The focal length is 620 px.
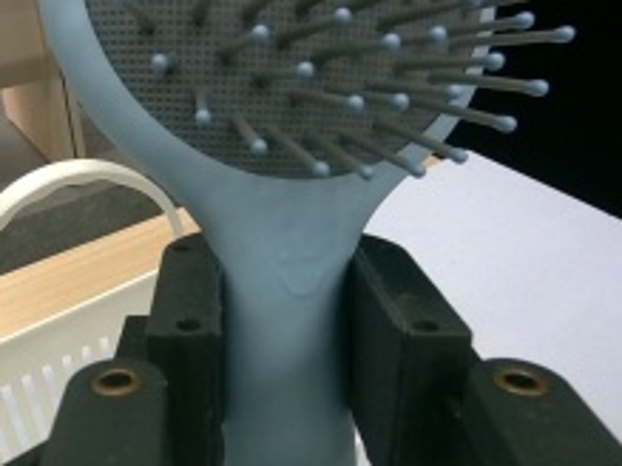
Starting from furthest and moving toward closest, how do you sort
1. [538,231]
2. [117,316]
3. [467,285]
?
[538,231]
[467,285]
[117,316]

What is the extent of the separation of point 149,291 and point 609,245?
1.148 ft

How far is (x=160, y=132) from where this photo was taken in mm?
79

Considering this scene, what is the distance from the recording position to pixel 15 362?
0.209 meters

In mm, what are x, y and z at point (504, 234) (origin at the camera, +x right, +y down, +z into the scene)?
(135, 1, 462)

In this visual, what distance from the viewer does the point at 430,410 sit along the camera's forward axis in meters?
0.075

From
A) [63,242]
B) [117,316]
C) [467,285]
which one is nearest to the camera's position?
[117,316]

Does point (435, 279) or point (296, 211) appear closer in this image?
point (296, 211)

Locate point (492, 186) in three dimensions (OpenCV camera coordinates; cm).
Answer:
(14.3, -3.8, 51.8)

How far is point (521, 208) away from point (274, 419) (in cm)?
43.8

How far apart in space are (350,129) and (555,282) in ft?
1.227

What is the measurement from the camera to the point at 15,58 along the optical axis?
1506mm

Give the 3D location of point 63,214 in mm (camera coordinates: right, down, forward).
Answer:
(-708, -53, 1683)

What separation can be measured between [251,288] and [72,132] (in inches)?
70.75

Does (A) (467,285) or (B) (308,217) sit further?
(A) (467,285)

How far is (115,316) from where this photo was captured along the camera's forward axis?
0.775ft

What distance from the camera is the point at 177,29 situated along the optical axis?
2.97 inches

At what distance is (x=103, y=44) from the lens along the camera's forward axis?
0.075 meters

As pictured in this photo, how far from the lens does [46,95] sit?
5.651 feet

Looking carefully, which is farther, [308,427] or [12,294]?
[12,294]

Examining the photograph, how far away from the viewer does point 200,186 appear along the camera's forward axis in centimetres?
8.2

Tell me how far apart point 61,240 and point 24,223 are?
5.63 inches

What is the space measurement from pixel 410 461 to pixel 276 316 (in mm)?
25
